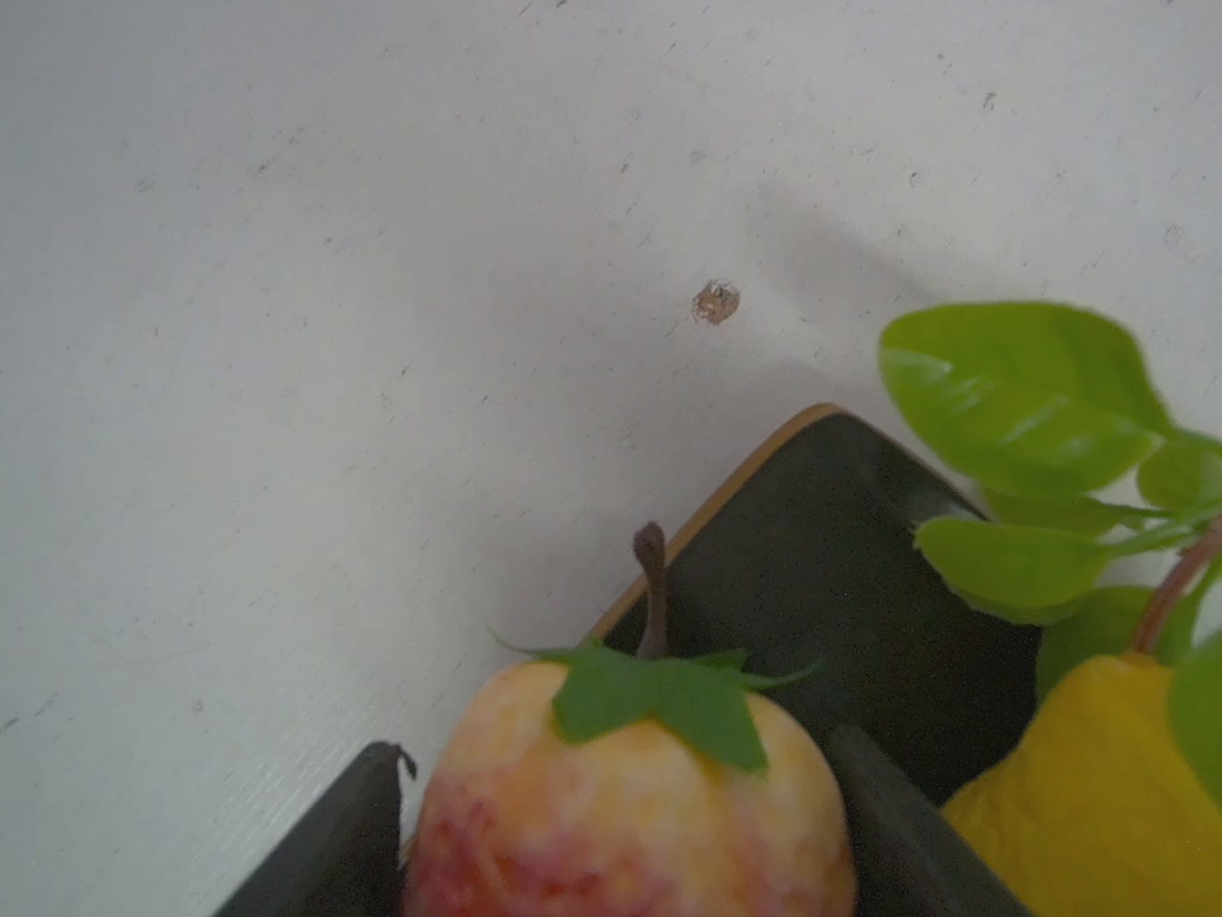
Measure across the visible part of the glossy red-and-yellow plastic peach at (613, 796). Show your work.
Actual size ≈ 5.0 cm
Edges: (424, 796), (840, 796)
Apparent size = 840 - 424 = 416 px
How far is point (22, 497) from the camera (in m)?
0.152
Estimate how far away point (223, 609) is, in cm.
14.1
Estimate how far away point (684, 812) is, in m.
0.065
